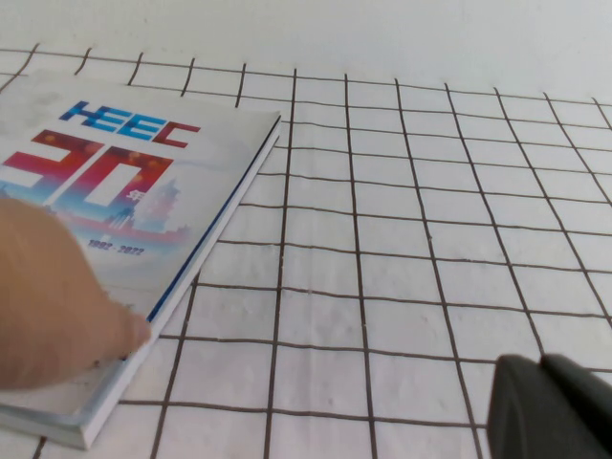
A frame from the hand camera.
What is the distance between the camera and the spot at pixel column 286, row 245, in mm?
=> 353
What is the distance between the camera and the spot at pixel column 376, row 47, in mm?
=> 531
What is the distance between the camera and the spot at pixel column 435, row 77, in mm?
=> 547
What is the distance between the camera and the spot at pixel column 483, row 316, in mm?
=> 324
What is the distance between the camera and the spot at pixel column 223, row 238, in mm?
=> 352
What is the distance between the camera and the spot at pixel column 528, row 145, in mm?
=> 478
